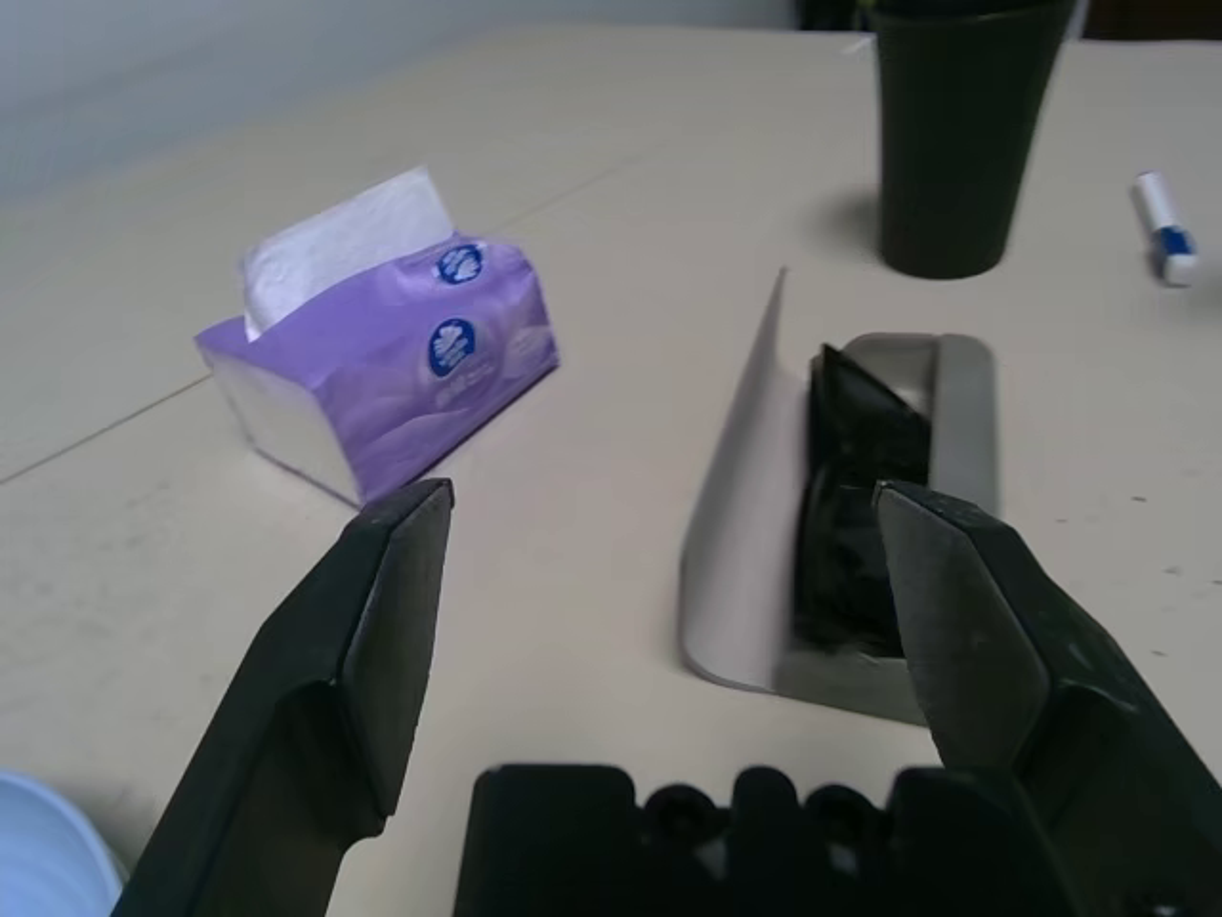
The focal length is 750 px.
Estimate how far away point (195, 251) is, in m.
0.566
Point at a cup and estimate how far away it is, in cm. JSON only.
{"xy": [961, 75], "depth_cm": 29.2}
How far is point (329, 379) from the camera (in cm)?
26.5
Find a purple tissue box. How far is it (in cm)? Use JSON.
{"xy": [363, 386], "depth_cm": 27.3}
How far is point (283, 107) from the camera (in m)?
0.925
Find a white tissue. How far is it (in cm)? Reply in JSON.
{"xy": [396, 218], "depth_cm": 31.8}
